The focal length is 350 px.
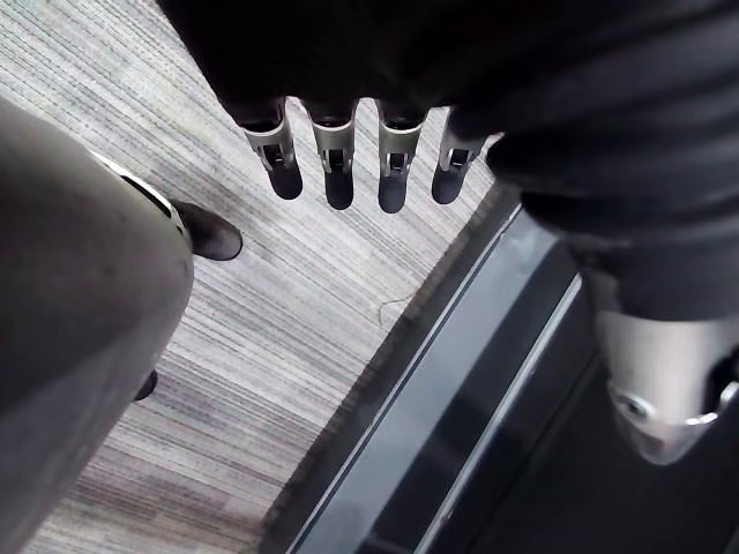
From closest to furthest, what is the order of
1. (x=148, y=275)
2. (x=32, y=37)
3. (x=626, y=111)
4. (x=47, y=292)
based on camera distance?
1. (x=626, y=111)
2. (x=47, y=292)
3. (x=148, y=275)
4. (x=32, y=37)

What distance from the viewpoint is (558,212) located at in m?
0.073

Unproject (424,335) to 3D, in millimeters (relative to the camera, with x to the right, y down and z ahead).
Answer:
(69, 75, 539)

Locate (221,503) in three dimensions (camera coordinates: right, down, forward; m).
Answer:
(-0.264, 0.361, 0.583)

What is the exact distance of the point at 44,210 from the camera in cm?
11.0

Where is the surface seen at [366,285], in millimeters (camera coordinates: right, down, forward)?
(-23, -2, 612)

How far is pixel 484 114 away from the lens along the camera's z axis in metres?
0.068

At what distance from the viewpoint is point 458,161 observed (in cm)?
13.7

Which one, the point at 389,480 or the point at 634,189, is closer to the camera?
the point at 634,189

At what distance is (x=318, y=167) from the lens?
0.560 meters

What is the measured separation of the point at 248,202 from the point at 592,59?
0.544m

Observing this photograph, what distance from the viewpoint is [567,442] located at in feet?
1.992

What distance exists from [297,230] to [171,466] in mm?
421

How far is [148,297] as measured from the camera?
0.538 ft

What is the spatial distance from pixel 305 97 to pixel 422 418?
1.698 feet

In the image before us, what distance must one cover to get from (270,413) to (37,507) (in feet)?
1.621

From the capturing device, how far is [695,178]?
0.054m

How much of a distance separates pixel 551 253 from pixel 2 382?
632 mm

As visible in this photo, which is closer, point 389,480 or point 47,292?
point 47,292

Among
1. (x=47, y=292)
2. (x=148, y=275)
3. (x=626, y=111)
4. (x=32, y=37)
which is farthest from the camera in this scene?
(x=32, y=37)

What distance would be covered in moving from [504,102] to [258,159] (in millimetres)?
534

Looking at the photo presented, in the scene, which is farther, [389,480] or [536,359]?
[536,359]

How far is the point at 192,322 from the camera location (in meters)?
0.530
